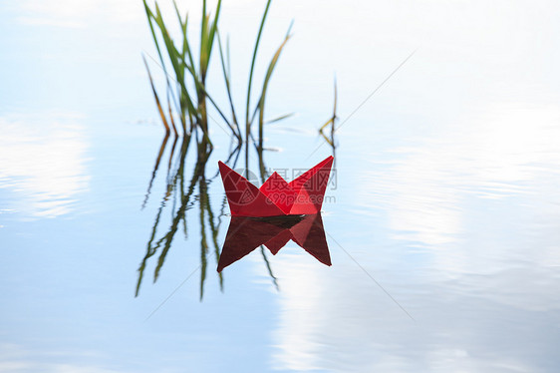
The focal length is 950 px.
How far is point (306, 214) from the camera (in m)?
1.677
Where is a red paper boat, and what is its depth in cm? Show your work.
Location: (276, 192)
Edge pixels: (227, 196), (326, 187)
Span in the image = sqrt((326 - 227)**2 + (196 - 187)**2) = 99 px
Physical span ~ 17.0 cm
Depth = focal length * physical span / span in the image = 950 * 17.0 / 99 = 163.1 cm
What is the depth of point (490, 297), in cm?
134.3
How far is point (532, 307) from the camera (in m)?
1.319
